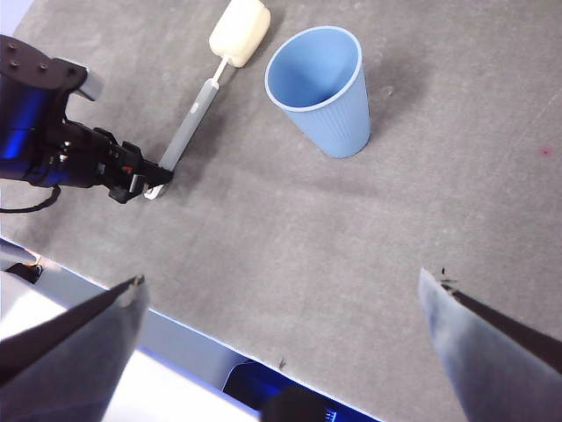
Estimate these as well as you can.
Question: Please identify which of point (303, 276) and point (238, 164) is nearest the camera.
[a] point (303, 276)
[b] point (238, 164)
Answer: [a] point (303, 276)

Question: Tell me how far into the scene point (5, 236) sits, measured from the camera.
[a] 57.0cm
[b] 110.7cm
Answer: [a] 57.0cm

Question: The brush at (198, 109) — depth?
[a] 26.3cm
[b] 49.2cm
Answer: [b] 49.2cm

